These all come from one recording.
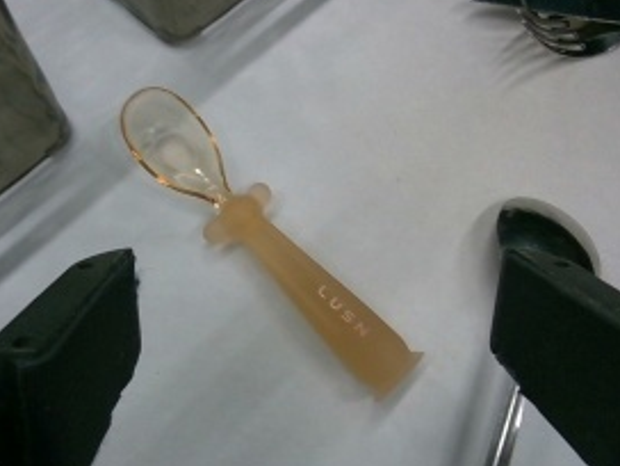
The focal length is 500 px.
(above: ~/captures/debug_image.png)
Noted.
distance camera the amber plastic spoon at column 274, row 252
160 millimeters.
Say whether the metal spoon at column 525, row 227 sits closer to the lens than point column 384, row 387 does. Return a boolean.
False
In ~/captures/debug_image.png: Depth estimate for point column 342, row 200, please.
181 millimeters.
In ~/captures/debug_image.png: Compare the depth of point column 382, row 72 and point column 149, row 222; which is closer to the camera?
Point column 149, row 222.
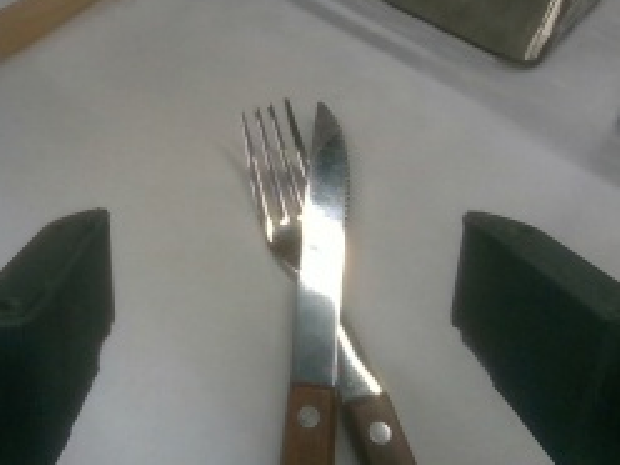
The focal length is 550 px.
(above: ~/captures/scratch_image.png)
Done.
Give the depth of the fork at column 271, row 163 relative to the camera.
206 millimeters.
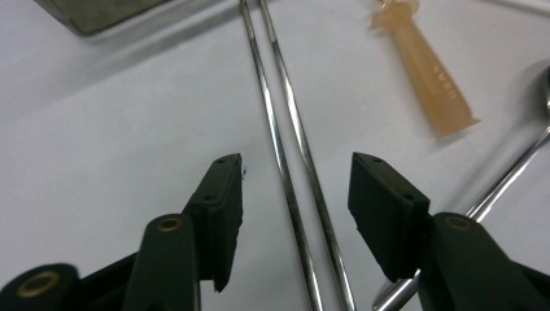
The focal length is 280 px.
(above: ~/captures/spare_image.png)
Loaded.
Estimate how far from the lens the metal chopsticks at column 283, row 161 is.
152 millimeters.
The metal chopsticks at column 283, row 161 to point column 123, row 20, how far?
118 millimeters.
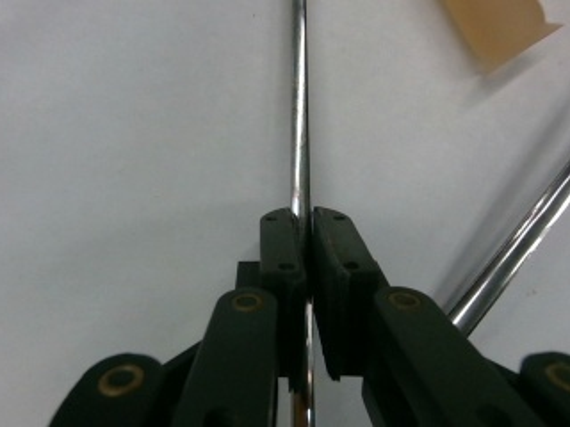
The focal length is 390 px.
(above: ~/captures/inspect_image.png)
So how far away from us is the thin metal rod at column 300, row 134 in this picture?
115 millimeters.
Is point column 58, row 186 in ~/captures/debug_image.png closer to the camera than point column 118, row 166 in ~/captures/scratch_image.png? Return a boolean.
True
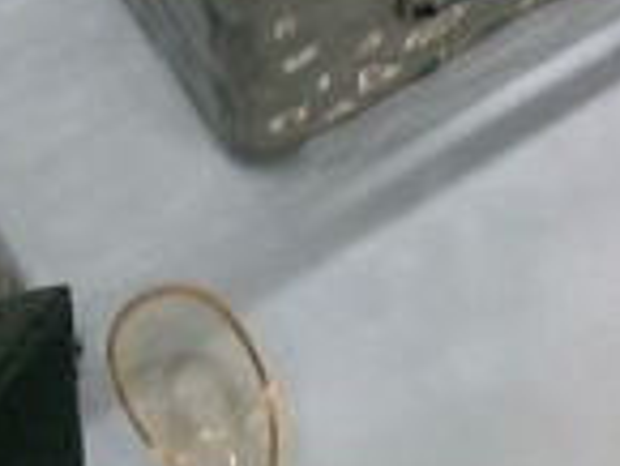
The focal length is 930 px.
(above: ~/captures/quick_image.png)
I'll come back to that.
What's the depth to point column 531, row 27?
214 millimeters.
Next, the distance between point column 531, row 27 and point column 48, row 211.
115 millimeters.
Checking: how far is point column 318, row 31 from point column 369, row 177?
50 millimeters.
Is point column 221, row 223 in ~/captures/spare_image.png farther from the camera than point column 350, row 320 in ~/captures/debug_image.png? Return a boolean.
False
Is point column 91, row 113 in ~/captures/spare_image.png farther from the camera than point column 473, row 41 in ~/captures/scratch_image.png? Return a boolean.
False
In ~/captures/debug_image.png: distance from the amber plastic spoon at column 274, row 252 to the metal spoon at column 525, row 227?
90 millimeters.
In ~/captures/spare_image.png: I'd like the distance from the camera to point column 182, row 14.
161 millimeters.
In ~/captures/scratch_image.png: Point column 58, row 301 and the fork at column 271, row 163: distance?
143 millimeters.
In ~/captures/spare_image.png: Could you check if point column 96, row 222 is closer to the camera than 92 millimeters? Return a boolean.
False
